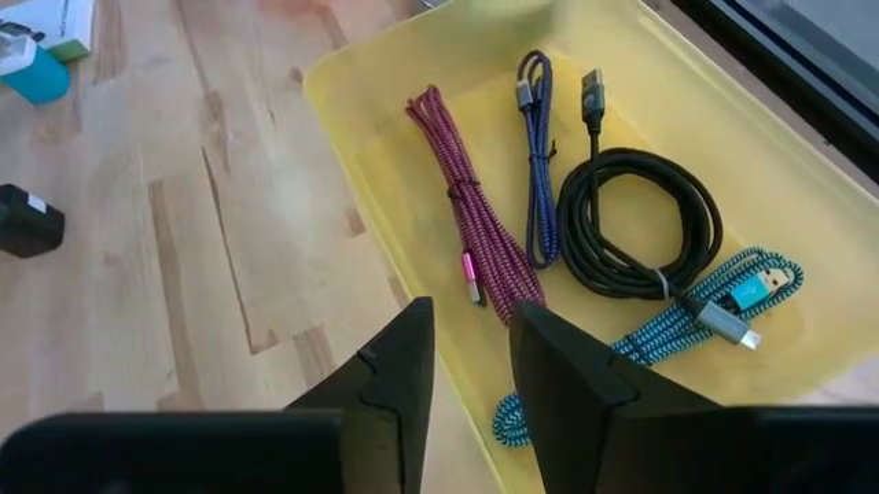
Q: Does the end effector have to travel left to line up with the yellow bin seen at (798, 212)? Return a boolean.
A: false
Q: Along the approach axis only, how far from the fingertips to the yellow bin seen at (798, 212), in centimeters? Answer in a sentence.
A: To be level with the yellow bin seen at (798, 212), the gripper must still advance 13.6 centimeters.
